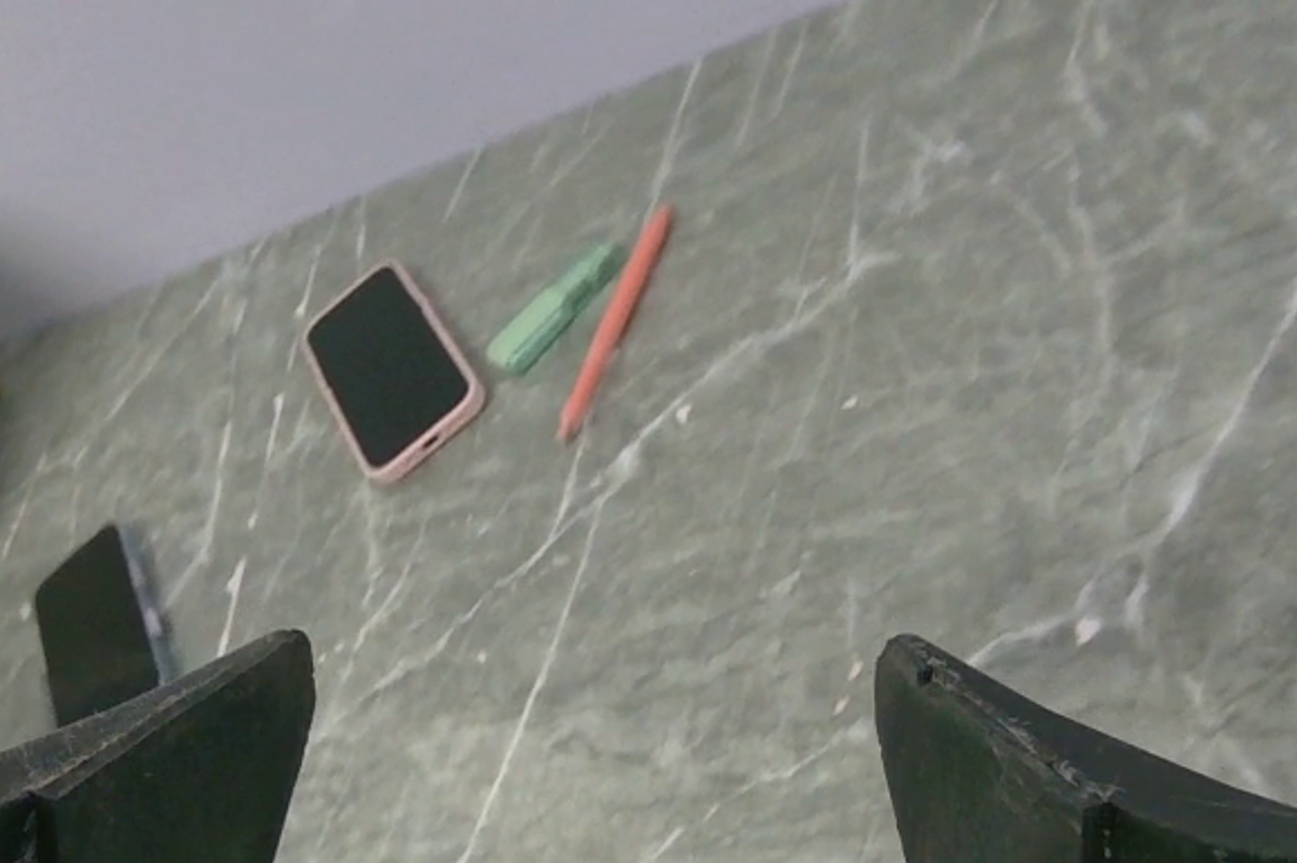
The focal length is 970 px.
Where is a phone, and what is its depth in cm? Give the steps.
Pixel: (405, 392)
Edge pixels: (333, 410), (446, 331)
Size in the image = √((446 - 333)² + (410 - 331)²) = 138 px
Physical size ≈ 7.8 cm
Distance = focal length × physical size / size in the image = 970 × 7.8 / 138 = 54.8 cm
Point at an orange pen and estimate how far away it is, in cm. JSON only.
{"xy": [636, 273], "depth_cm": 48.7}
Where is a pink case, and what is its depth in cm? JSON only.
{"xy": [464, 412], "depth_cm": 49.3}
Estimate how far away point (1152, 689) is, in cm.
30.6
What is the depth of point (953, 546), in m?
0.357
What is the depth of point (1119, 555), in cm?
33.0
